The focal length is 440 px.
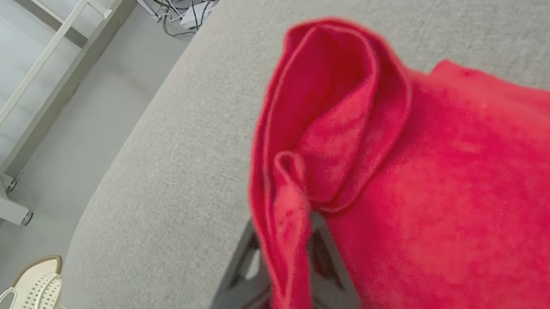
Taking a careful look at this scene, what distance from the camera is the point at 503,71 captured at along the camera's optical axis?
170 millimetres

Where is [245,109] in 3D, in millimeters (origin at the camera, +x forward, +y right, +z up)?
(285, -18, 29)

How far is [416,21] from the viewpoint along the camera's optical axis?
0.229m

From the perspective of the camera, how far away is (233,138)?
0.274 meters

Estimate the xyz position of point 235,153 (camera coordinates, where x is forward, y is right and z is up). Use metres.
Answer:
(0.264, -0.024, 0.001)

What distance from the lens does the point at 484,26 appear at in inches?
7.63

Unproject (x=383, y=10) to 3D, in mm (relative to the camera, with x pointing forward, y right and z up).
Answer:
(256, 62, 83)

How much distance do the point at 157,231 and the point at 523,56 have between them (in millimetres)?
217

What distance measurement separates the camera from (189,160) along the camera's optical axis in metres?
0.296

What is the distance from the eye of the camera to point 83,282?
30.5 centimetres

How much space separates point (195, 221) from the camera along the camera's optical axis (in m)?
0.249

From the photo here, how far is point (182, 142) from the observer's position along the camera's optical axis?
0.318 metres

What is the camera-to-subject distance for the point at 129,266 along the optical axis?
10.64 inches
